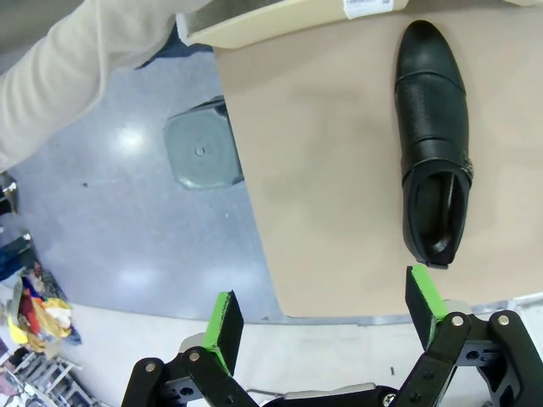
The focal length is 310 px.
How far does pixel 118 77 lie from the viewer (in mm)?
1425

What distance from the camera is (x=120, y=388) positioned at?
2.985 metres

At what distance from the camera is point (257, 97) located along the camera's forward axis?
37.8cm

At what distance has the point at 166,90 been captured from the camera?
138.3 centimetres

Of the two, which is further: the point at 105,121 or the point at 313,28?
the point at 105,121

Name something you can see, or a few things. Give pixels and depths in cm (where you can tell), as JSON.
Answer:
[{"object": "white label", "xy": [368, 6]}, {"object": "box", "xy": [280, 23], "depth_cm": 28.1}]

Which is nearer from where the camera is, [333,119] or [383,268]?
[333,119]

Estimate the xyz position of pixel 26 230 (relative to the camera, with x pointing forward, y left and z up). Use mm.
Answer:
(2317, 2401, -212)

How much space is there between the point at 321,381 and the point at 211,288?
1004 mm

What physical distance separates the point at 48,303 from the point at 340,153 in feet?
10.789

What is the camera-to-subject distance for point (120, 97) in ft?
4.814

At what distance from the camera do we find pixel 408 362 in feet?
5.335

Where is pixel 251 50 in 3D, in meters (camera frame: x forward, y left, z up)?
(0.355, 0.027, 0.200)

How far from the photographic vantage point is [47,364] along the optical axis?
316.7 cm

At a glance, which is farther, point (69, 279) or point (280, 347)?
point (69, 279)

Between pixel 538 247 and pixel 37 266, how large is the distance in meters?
3.539

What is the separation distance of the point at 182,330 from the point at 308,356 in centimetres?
91.0

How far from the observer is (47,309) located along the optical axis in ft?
8.057
